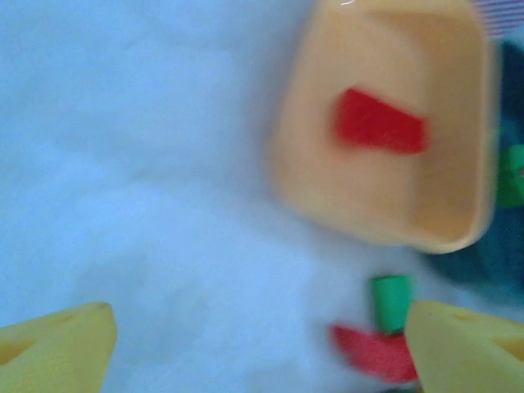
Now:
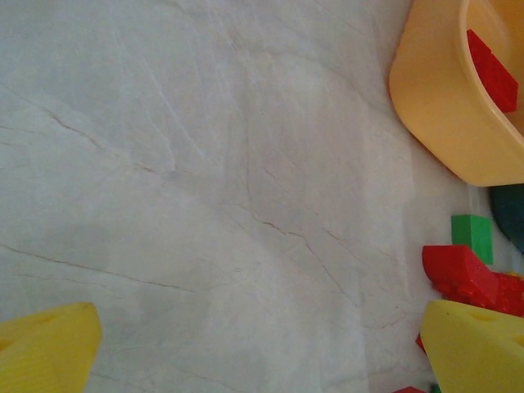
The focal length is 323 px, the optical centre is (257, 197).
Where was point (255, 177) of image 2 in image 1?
hidden
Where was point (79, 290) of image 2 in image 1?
out of view
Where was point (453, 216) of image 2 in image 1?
[369, 279]
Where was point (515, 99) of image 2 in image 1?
[421, 146]
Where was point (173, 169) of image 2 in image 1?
hidden
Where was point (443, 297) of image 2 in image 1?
[360, 370]
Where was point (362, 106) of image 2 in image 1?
[241, 204]
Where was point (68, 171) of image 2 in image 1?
out of view
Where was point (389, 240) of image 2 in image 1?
[285, 331]
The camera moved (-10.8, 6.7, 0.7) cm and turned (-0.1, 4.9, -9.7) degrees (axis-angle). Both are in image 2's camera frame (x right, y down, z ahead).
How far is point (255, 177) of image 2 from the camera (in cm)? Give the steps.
Same point in image 1: hidden, so can't triangulate
Estimated depth ≈ 17.8 cm
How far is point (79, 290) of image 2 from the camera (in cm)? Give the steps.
Same point in image 1: out of view, so can't triangulate
Estimated depth ≈ 12.8 cm
